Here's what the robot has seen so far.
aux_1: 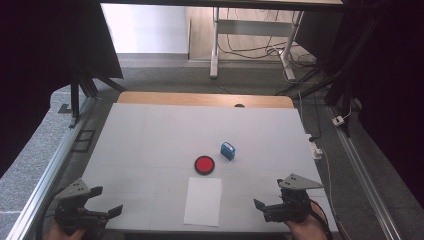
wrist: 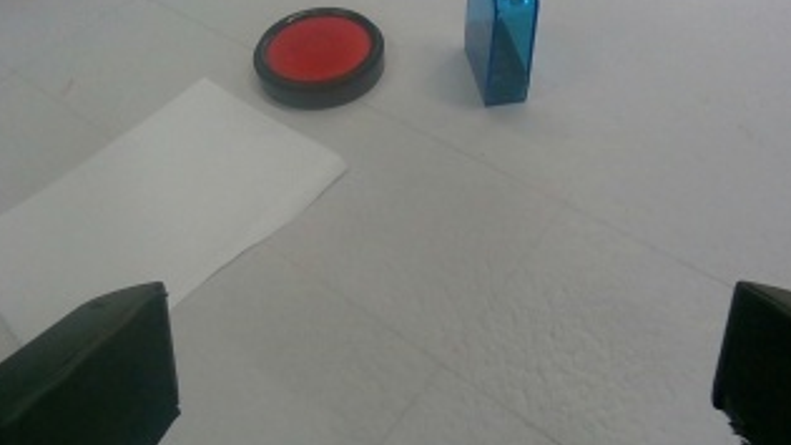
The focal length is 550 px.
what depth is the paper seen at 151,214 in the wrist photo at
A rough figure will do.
Roughly 0.25 m.
